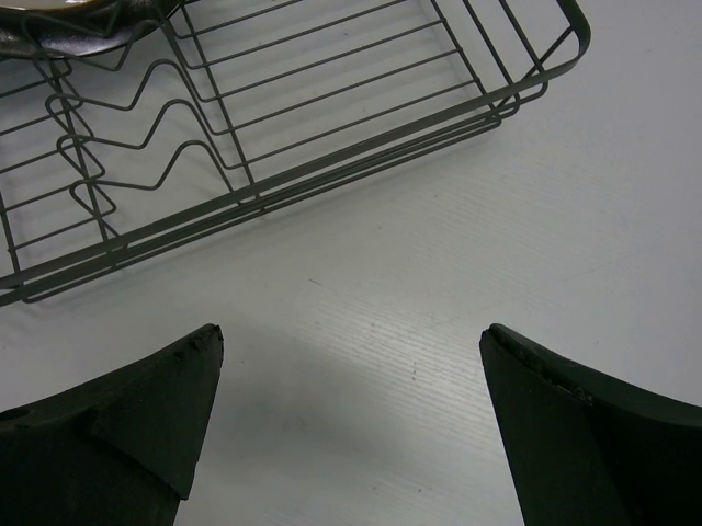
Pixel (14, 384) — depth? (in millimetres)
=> approximately 293 mm
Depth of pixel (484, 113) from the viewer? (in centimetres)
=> approximately 33.7 cm
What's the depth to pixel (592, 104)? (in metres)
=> approximately 0.353 m
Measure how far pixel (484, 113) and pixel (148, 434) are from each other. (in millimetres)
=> approximately 324 mm
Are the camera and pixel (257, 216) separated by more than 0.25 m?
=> yep
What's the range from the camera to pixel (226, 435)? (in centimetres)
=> approximately 28.9 cm
